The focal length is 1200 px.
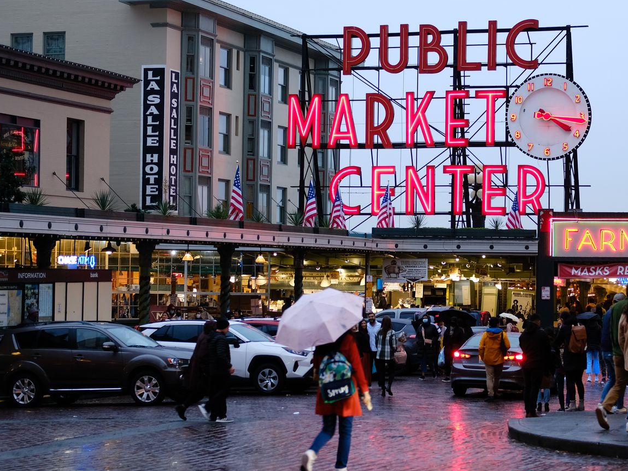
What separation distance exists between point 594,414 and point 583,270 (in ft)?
70.7

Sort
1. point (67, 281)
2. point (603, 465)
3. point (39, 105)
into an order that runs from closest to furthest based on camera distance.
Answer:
point (603, 465), point (67, 281), point (39, 105)

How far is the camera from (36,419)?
2050 cm

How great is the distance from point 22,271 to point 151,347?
19.1 ft

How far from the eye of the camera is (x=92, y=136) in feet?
131

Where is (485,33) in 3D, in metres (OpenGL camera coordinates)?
(8.08, 9.55, -55.82)

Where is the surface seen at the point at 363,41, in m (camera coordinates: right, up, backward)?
(2.34, 9.24, -56.68)

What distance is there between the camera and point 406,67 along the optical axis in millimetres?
56392

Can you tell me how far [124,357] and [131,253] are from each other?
21488 mm

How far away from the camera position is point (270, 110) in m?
60.9

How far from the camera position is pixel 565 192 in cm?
5313

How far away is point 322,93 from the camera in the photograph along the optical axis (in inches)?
2573

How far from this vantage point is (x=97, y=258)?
3900 centimetres

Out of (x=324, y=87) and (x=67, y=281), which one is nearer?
(x=67, y=281)

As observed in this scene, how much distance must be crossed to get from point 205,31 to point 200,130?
4533 millimetres

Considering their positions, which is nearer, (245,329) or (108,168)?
(245,329)

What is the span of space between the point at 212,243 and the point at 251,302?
22.6 feet

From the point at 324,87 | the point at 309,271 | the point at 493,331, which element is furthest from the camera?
the point at 324,87

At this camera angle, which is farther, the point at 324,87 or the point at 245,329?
the point at 324,87

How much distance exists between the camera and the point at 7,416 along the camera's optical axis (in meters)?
21.5

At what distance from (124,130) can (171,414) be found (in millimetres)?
35100

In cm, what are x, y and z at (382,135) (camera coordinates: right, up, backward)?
(324, 476, -5664)

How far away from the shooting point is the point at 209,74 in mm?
56204
